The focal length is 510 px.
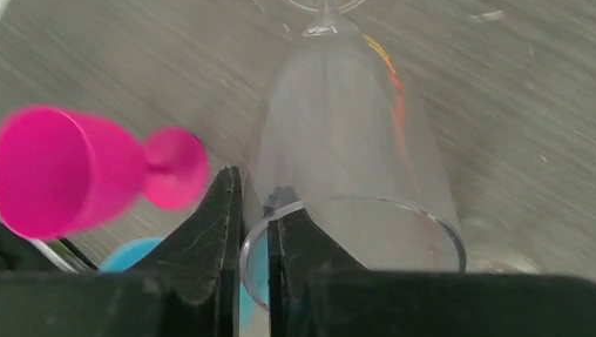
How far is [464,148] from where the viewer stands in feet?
1.29

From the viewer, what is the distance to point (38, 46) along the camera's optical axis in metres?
0.50

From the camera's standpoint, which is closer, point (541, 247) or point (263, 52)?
point (541, 247)

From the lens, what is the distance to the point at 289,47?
1.406 ft

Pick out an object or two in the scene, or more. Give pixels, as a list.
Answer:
- wine glass [354, 128]

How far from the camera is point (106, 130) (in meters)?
0.32

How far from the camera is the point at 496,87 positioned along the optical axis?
0.39 metres

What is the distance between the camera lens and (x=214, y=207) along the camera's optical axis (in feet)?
0.37

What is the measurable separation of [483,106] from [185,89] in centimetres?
25.3

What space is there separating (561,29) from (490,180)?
4.77 inches

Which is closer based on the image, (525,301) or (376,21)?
(525,301)

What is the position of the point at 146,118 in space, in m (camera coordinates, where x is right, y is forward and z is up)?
(-0.143, 0.467, 0.047)

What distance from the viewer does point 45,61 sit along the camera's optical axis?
497 mm

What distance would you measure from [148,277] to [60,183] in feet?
1.16

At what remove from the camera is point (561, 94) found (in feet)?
1.23

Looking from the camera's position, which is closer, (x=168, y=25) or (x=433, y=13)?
(x=433, y=13)

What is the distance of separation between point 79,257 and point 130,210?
0.08 m

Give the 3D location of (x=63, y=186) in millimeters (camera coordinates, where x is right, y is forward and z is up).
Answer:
(-166, 351, -13)
